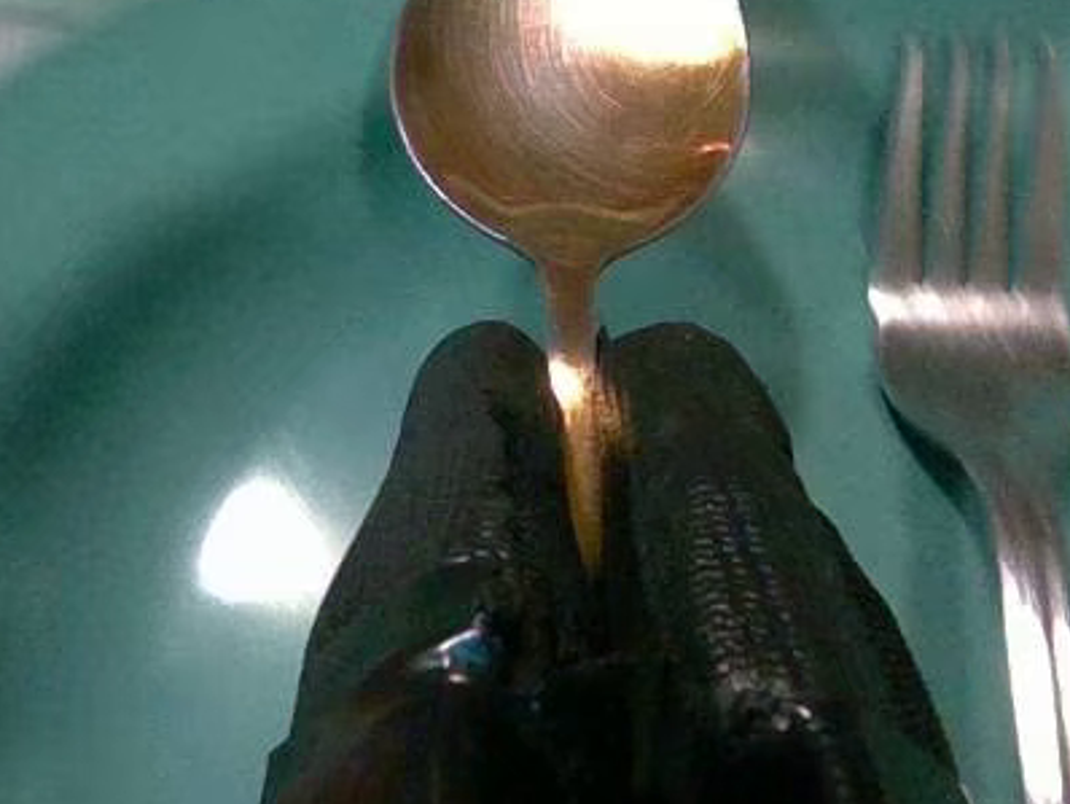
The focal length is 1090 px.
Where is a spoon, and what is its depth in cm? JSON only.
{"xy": [573, 63], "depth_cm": 12.0}
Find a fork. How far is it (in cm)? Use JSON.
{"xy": [969, 289], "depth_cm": 13.6}
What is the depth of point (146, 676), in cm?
11.5
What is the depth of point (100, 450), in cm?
12.8
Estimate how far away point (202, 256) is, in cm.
13.9
